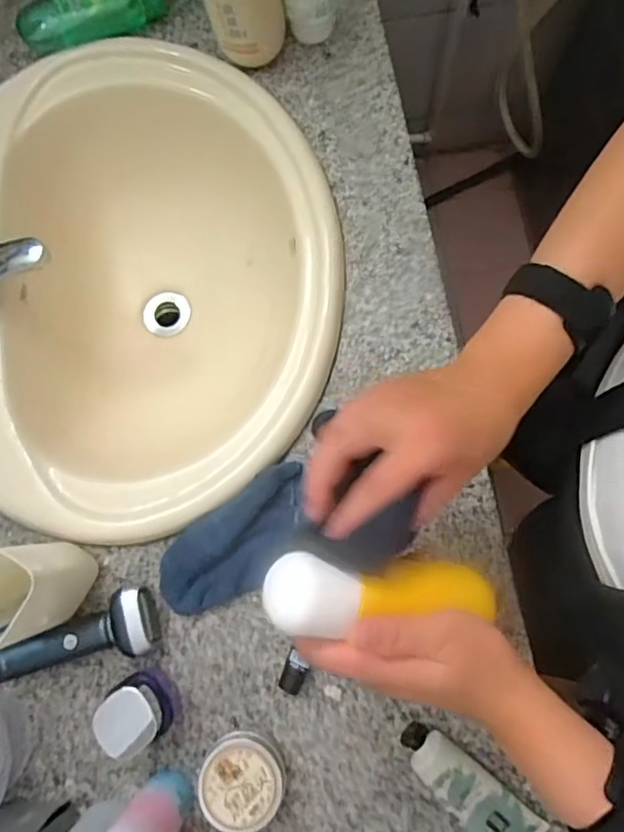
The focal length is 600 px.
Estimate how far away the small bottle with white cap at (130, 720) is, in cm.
50.4
